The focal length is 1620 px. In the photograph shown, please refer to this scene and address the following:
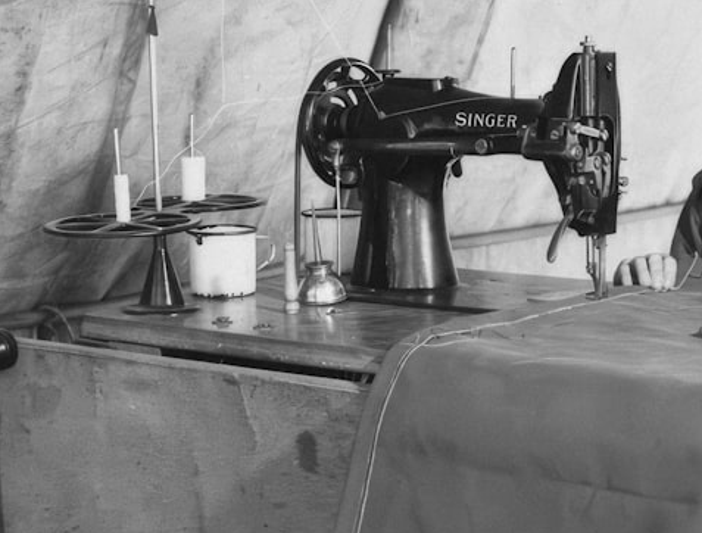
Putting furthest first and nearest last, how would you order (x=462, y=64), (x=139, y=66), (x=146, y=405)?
(x=462, y=64)
(x=139, y=66)
(x=146, y=405)

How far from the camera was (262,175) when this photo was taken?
345cm

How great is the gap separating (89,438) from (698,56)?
2515mm

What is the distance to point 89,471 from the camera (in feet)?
7.69

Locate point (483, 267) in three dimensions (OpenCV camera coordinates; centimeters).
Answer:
(34, 0, 418)

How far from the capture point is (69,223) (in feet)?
8.21

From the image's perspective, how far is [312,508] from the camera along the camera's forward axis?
82.5 inches

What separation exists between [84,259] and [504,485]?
1.69 meters

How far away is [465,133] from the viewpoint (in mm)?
2417

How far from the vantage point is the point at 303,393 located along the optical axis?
2.07 metres

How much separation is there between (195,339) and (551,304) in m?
0.51

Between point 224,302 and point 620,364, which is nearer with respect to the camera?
point 620,364

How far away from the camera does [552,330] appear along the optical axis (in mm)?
2057

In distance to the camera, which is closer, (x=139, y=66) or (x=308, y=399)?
(x=308, y=399)

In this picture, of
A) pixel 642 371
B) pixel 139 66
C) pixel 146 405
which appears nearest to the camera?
pixel 642 371

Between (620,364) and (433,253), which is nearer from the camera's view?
(620,364)

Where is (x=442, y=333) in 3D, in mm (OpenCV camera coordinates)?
(112, 82, 1994)

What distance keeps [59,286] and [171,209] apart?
80 cm

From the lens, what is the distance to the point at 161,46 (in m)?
3.06

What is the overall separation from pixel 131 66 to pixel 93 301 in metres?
0.59

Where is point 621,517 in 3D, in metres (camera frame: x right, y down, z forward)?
(0.29, 0.27, 1.72)

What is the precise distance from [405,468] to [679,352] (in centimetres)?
35

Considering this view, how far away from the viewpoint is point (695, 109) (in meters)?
4.45
